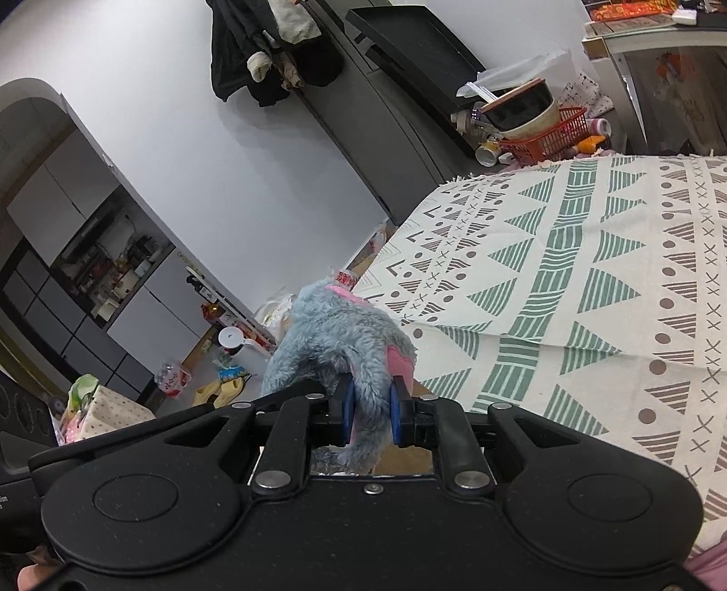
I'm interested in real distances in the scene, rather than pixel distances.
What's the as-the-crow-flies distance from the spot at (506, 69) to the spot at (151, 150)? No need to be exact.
Close to 132 cm.

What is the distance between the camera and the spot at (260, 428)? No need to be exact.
Maybe 9 cm.

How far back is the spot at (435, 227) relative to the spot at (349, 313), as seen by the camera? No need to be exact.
52 cm behind.

